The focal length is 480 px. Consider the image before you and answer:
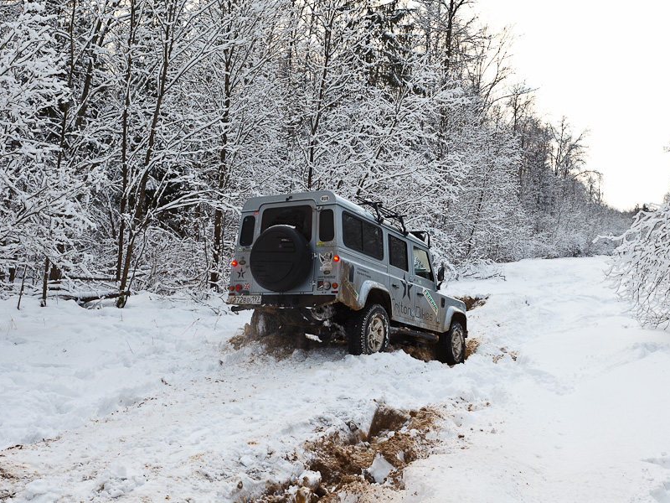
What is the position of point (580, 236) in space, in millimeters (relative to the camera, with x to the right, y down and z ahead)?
(19558, -1164, 38406)

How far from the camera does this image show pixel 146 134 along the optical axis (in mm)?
9931

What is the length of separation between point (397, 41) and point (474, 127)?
722 cm

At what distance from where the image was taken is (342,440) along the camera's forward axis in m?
4.38

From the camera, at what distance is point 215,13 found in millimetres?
11051

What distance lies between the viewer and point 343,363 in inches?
253

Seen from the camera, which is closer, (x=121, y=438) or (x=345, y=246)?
(x=121, y=438)

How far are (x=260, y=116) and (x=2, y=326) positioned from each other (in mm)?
6941

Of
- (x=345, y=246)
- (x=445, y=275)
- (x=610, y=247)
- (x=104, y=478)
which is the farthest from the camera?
(x=610, y=247)

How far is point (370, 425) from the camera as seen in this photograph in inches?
190

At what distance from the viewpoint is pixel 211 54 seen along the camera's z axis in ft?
33.8

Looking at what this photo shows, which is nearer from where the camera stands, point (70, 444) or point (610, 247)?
point (70, 444)

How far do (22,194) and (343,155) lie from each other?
7.94 meters

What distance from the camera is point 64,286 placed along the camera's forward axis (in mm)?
8953

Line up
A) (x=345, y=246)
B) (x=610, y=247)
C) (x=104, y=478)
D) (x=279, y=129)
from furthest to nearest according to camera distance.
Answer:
(x=610, y=247) > (x=279, y=129) > (x=345, y=246) > (x=104, y=478)

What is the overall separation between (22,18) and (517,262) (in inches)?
869

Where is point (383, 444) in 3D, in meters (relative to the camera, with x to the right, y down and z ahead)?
(0.44, 1.77, 4.42)

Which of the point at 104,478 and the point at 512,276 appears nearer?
the point at 104,478

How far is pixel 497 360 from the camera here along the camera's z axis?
8.67m

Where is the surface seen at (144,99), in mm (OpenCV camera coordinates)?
(-4194, -3347, 10619)

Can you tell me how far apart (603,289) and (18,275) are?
17826 mm

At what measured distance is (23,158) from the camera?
733 centimetres

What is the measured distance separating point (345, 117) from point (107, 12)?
238 inches
